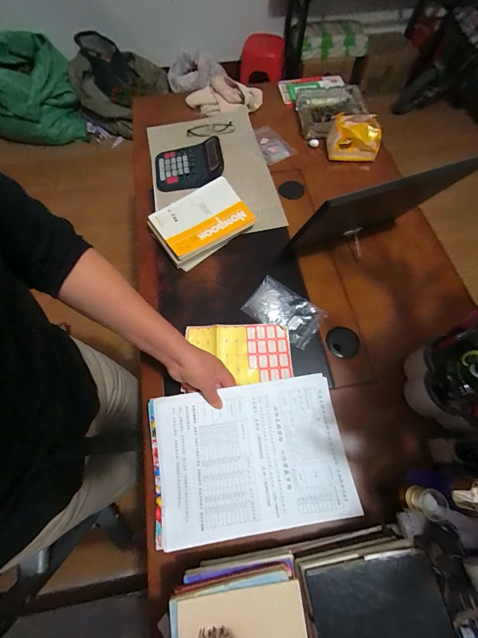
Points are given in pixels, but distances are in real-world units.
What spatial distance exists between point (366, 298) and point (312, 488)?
0.38 m

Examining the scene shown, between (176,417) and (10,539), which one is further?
(176,417)

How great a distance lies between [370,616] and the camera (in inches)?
12.05

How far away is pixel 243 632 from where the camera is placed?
31.0 centimetres

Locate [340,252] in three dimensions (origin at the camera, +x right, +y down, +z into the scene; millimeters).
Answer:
(227, -149, 630)

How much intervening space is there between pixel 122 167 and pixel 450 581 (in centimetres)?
219.8

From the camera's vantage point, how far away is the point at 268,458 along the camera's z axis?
45.8 centimetres

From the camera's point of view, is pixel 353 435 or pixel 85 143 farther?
pixel 85 143

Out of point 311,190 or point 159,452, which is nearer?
point 159,452

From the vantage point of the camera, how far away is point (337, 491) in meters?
0.43

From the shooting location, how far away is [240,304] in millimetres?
594

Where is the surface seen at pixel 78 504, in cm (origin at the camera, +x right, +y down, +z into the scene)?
(-28.8, 33.3, 50.4)

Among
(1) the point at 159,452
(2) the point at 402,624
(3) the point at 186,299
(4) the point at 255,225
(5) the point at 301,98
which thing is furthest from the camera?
(5) the point at 301,98

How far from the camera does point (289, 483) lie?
1.452 feet

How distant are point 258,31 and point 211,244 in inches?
73.83

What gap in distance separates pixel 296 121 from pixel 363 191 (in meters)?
0.55

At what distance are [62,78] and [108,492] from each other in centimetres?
204.8

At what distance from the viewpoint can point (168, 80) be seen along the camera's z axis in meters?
1.73

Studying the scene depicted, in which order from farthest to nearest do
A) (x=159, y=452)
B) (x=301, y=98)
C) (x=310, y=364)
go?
(x=301, y=98), (x=310, y=364), (x=159, y=452)

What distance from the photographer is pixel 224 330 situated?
54.5 cm

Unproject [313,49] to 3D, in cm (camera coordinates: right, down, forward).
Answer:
(42.0, -152.5, 159.1)

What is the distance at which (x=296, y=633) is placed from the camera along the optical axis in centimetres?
31.0

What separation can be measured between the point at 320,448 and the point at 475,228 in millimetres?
1722
